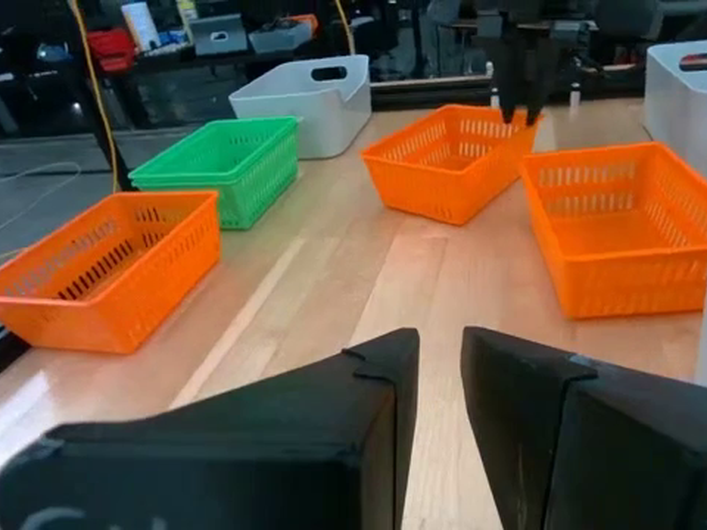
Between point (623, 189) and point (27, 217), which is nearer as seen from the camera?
point (623, 189)

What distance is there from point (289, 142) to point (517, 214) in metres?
0.263

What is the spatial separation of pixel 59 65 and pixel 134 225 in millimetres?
2284

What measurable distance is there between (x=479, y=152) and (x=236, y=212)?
0.275 m

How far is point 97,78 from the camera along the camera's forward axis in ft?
7.523

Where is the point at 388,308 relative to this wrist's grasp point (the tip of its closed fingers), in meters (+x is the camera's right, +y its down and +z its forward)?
(0.006, 0.013, 0.248)

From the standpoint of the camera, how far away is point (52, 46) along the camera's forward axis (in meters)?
2.243

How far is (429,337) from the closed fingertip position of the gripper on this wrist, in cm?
22.1

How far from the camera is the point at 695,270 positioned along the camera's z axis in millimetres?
263

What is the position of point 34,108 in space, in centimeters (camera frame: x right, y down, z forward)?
(-236.8, -117.1, 377.6)

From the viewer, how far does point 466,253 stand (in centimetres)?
39.9

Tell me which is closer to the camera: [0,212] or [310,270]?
[310,270]

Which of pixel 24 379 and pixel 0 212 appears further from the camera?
pixel 0 212

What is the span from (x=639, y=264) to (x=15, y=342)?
1.425 feet

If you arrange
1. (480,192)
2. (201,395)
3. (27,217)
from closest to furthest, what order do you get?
(201,395) → (480,192) → (27,217)

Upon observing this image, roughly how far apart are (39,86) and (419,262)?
8.999ft

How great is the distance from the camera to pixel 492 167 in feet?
1.421

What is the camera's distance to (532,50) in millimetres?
375

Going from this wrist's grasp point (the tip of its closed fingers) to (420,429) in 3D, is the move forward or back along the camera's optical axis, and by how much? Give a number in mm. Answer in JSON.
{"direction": "forward", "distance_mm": 159}

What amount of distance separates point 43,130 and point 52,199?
116.1cm

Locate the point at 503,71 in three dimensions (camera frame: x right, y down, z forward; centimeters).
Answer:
(12.8, -16.6, 39.8)

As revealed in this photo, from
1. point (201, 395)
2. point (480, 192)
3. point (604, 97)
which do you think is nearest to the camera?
point (201, 395)

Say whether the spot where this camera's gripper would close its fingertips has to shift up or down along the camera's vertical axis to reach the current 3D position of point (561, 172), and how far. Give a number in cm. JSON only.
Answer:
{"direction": "up", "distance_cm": 9.9}

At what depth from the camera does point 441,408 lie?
0.276m

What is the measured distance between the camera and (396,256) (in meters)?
0.411

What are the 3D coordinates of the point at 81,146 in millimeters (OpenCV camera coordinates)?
(-2042, -896, 3794)

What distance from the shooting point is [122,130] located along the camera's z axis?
12.294 ft
